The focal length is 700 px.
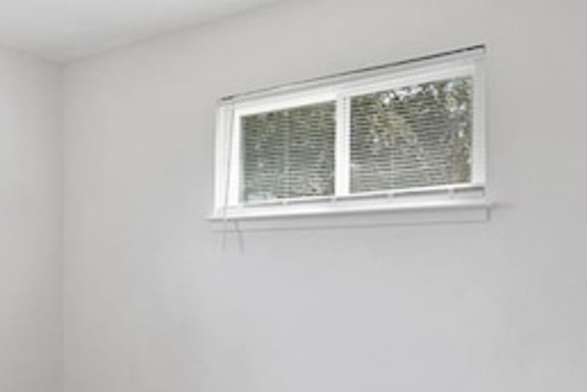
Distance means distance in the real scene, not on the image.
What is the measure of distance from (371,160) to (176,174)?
1.15 metres

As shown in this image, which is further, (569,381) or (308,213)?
(308,213)

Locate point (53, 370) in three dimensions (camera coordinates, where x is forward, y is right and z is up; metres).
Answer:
(4.25, -1.54, -1.12)

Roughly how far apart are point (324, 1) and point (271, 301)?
1.47m

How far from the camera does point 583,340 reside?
2833mm

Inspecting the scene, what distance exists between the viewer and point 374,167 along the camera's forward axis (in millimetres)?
3398

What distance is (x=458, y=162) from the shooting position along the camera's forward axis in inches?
126

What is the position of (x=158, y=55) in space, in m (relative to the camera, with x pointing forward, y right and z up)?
(4.10, -0.80, 0.80)

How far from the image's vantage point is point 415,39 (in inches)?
130

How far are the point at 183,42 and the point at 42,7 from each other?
818 millimetres

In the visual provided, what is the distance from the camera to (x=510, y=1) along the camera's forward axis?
123 inches

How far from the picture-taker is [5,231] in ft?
13.2

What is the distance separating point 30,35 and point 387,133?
2.08 meters

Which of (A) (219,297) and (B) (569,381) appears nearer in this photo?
(B) (569,381)

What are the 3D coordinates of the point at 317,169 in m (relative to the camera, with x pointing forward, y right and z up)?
(3.56, 0.09, 0.12)

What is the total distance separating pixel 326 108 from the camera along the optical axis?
3581mm

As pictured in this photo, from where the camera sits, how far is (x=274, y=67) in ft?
12.1

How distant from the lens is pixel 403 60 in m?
3.31

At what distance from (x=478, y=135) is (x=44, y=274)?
267 cm

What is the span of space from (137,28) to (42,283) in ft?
5.46
